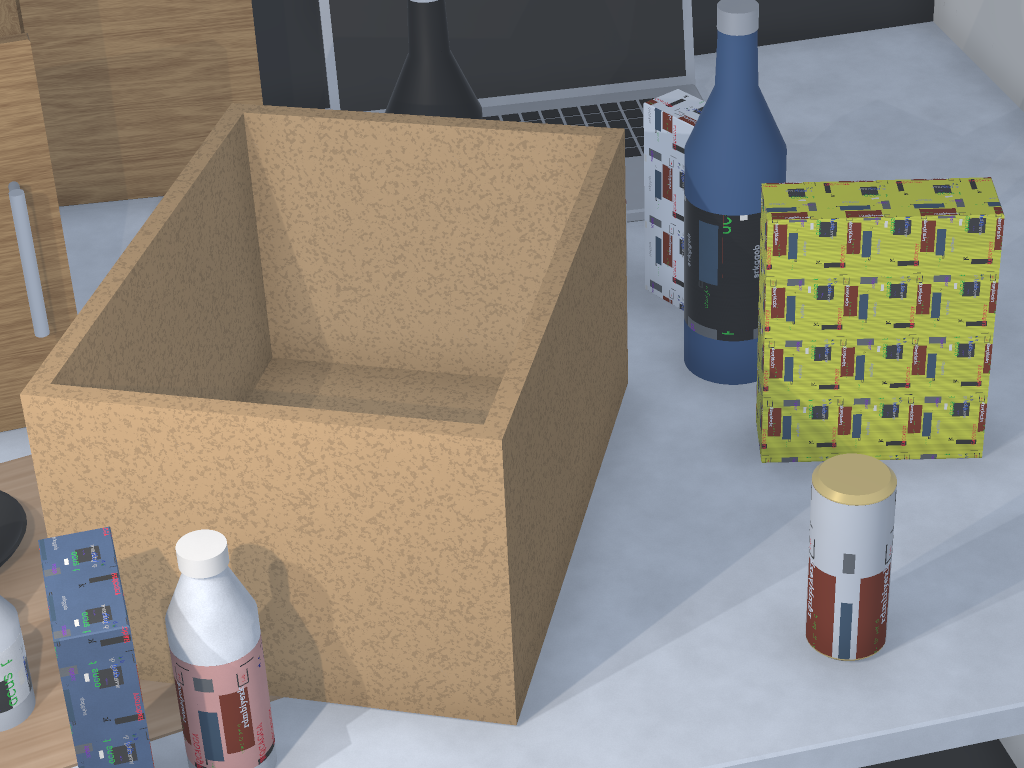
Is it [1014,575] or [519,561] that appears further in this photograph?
[1014,575]

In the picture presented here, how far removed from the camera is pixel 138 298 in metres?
1.486

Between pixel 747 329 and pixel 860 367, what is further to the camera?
pixel 747 329

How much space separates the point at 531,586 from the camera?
4.645ft

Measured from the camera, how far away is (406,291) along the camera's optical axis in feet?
5.624

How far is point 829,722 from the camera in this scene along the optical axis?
140.2 centimetres

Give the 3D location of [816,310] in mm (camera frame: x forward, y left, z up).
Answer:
(1565, -214, 52)

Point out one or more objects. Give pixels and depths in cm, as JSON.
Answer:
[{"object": "can", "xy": [850, 556], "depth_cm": 139.8}]

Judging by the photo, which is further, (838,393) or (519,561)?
(838,393)

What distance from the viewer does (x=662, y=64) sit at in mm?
2135

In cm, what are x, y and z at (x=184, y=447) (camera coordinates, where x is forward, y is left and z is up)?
(134.3, 19.8, -3.8)

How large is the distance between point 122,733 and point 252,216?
546mm

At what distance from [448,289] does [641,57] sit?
0.517 meters

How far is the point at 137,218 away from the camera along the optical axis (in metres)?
1.990

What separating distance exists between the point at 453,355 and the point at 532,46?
48.1cm

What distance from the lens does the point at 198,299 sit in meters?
1.599

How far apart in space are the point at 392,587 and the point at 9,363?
0.459 metres

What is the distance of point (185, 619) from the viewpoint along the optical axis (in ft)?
4.285
